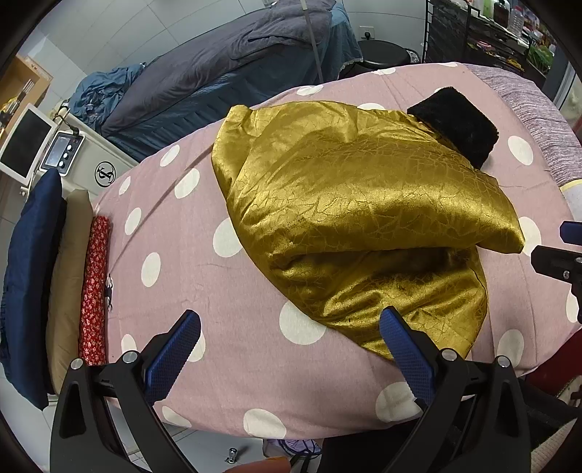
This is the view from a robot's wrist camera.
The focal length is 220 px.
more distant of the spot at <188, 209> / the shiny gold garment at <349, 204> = spot at <188, 209>
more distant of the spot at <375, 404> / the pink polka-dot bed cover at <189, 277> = pink polka-dot bed cover at <189, 277>
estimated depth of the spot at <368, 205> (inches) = 6.4
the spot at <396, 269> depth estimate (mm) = 231
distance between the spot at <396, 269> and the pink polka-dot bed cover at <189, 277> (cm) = 33.3
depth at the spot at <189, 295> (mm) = 360
